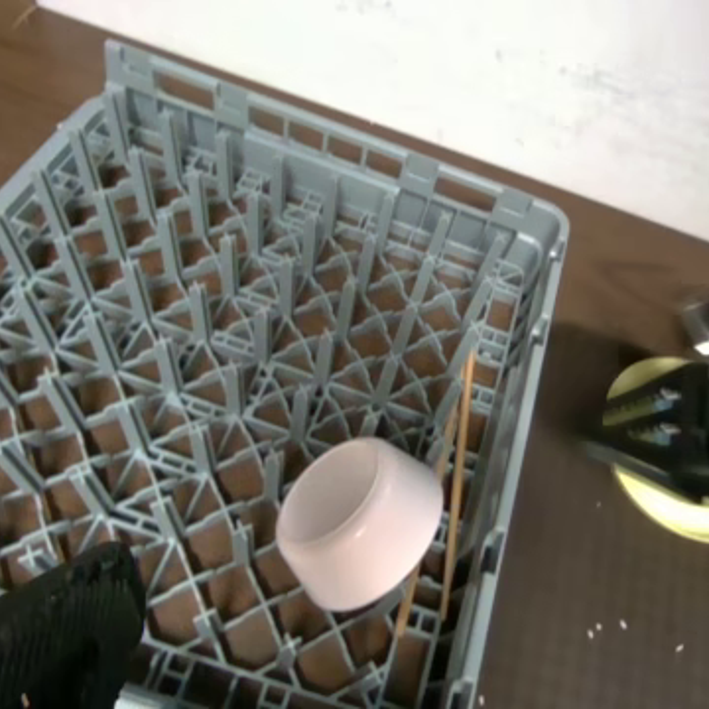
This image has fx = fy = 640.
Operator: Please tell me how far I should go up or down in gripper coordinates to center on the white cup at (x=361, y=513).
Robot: Down: 7.4 inches
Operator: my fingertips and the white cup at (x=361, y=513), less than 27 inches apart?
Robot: Yep
